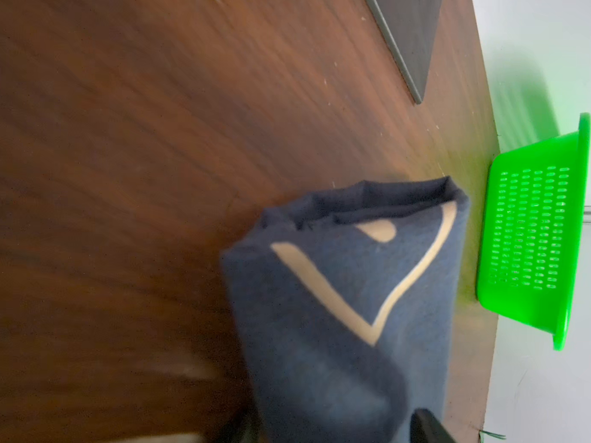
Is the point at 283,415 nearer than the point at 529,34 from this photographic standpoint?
Yes

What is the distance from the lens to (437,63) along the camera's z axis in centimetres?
20.5

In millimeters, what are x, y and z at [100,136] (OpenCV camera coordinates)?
(-40, -16, 66)

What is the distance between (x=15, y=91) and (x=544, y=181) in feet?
1.393

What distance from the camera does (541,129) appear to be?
0.436 meters

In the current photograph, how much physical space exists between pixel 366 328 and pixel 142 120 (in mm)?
76

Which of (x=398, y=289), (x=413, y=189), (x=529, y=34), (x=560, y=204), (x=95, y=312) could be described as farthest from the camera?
(x=529, y=34)

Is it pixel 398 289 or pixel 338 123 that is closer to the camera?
pixel 398 289

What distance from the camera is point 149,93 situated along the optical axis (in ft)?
0.237

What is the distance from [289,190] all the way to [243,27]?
0.047 metres

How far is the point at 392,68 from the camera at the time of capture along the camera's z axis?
0.156m

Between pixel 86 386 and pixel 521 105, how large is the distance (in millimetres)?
558

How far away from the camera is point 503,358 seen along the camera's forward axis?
570mm

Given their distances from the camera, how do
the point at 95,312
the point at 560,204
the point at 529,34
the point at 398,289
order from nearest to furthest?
the point at 95,312
the point at 398,289
the point at 560,204
the point at 529,34

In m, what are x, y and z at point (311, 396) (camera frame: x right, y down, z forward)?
(0.005, 0.047, 0.080)

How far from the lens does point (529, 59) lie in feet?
1.149

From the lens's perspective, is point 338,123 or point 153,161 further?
point 338,123

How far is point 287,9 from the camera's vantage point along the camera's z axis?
0.100 meters

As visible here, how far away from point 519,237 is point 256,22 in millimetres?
376

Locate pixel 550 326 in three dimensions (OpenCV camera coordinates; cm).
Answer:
(29.6, 11.4, 29.5)

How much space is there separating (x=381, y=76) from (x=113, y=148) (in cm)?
12.8

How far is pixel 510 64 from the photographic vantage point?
36.5cm

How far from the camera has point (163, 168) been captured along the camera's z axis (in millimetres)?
75
